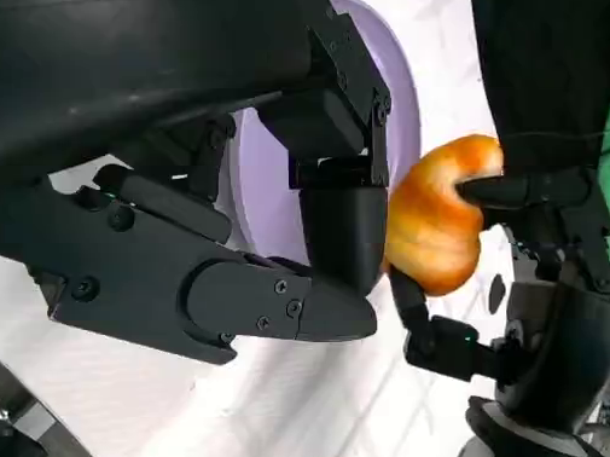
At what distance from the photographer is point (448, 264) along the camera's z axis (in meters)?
0.249

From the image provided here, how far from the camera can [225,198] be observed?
26.0 cm

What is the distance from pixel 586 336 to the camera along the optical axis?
230 mm

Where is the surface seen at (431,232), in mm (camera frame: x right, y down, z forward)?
(64, 2, 241)

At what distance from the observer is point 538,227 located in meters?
0.231

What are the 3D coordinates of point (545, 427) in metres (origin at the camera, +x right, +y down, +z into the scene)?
(0.124, 0.103, 0.244)

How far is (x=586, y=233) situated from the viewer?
226 mm

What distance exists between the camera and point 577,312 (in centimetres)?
23.0

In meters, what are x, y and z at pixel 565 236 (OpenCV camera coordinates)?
(0.126, 0.004, 0.226)

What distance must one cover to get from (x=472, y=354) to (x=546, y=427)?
51 millimetres

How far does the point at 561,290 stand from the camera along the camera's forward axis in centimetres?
23.6

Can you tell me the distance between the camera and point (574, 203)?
22.4 cm

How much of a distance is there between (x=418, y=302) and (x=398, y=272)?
0.81 inches

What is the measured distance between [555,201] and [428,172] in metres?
0.062

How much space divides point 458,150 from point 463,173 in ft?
0.044

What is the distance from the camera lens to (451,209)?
9.34 inches
